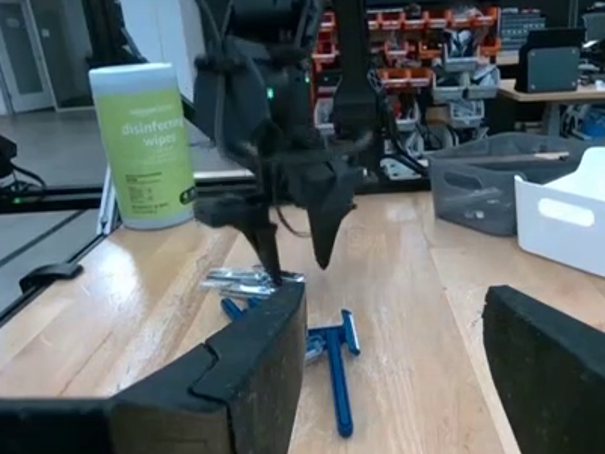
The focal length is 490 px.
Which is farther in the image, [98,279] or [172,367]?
[98,279]

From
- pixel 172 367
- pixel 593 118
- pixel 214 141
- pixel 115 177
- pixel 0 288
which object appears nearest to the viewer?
pixel 172 367

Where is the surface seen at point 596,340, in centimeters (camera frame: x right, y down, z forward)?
(4.5, 1.7, 7.1)

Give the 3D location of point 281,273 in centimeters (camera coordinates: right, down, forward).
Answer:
(-2.1, 4.8, 50.8)

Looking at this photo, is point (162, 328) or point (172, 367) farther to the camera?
point (162, 328)

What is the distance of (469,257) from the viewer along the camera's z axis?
522 millimetres

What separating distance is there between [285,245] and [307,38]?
26.5 centimetres

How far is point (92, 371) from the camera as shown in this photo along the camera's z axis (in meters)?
0.402

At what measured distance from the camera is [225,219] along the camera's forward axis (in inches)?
16.86

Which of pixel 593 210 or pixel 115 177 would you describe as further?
pixel 115 177

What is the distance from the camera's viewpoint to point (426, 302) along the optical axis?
1.469ft

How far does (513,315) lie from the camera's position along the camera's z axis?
84 millimetres

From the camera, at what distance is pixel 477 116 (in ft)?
7.713

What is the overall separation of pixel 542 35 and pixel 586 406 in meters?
2.483

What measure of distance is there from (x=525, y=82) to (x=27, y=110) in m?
5.066

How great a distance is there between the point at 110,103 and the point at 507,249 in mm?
498

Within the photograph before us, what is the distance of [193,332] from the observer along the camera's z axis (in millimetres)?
440

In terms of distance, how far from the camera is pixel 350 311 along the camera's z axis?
0.448m

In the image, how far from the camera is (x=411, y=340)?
397 mm

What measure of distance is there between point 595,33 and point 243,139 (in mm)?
3008

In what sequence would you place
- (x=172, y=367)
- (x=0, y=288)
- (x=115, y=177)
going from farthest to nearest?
(x=0, y=288) > (x=115, y=177) > (x=172, y=367)

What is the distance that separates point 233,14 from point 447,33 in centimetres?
216.6

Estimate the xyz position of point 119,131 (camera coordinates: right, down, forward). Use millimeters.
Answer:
(-225, -118, 624)
